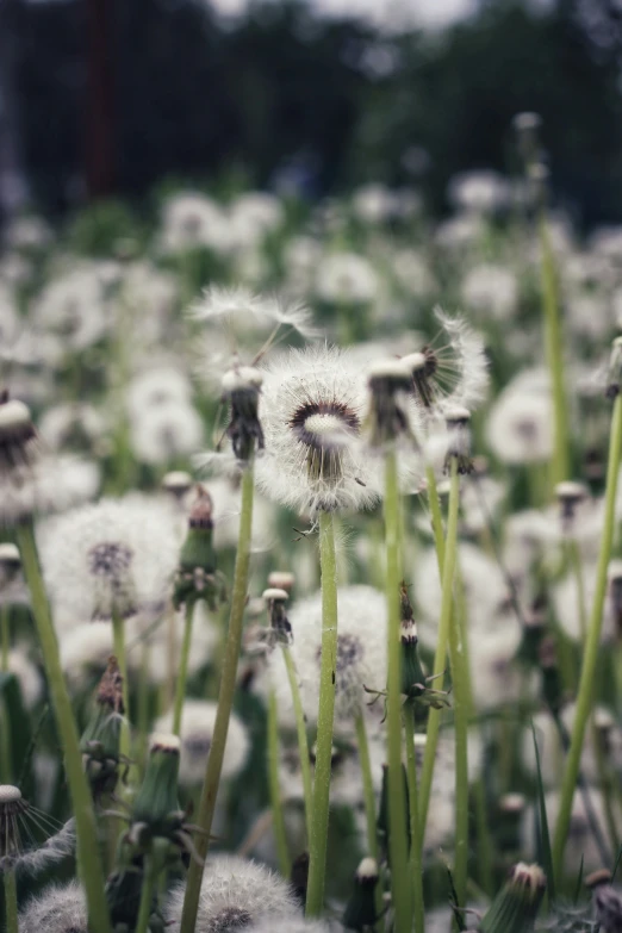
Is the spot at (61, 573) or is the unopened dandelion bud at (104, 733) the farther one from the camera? The farther one is the spot at (61, 573).
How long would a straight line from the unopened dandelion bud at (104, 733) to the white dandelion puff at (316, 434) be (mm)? ~99 millimeters
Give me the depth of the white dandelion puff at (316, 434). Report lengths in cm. About 37.6 centimeters from the camera.
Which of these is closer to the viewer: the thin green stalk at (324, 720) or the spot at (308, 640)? Going with the thin green stalk at (324, 720).
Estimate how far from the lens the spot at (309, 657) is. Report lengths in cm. 46.2 centimeters, roughly.
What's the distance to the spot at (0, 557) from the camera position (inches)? The spot at (0, 557) sits about 18.2 inches away.
